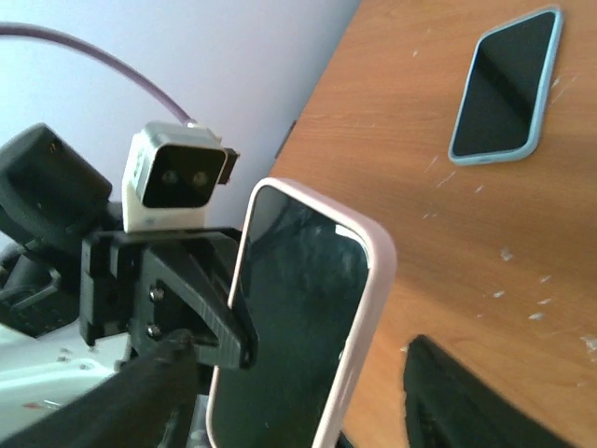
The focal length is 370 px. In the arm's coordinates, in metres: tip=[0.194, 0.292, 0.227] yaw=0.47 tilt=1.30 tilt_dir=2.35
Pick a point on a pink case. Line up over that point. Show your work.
Pink case: pixel (378, 242)
Where the gripper would land: (588, 437)
Offset right in the picture ≈ 0.017 m (measured in the arm's xy plane; from this camera angle, the point appears left of the landing spot)
Offset up in the picture ≈ 0.033 m
Picture right, in the arm's axes = (cos(yaw), sin(yaw)) = (cos(0.47), sin(0.47)) = (0.892, 0.453)
Picture up, in the arm's axes = (-sin(yaw), cos(yaw)) = (-0.453, 0.892)
Move = offset right × picture right + offset up × picture up = 0.017 × (0.892, 0.453) + 0.033 × (-0.453, 0.892) = (0.000, 0.037) m
New position = tip + move = (0.194, 0.292) + (0.000, 0.037) = (0.194, 0.329) m
Length of the move = √(0.000² + 0.037²) = 0.037 m
Lined up before the move (within 0.02 m)? 0.037 ≥ 0.02, so no
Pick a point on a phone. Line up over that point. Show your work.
Phone: pixel (506, 89)
Where the gripper would land: (588, 437)
Offset right in the picture ≈ 0.059 m (measured in the arm's xy plane; from this camera angle, the point appears left of the landing spot)
Offset up in the picture ≈ 0.266 m
Picture right, in the arm's axes = (cos(yaw), sin(yaw)) = (cos(0.47), sin(0.47)) = (0.892, 0.453)
Picture up, in the arm's axes = (-sin(yaw), cos(yaw)) = (-0.453, 0.892)
Move = offset right × picture right + offset up × picture up = 0.059 × (0.892, 0.453) + 0.266 × (-0.453, 0.892) = (-0.068, 0.264) m
New position = tip + move = (0.194, 0.292) + (-0.068, 0.264) = (0.126, 0.556) m
Length of the move = √((-0.068)² + 0.264²) = 0.273 m
Lined up before the move (within 0.02 m)? 0.273 ≥ 0.02, so no
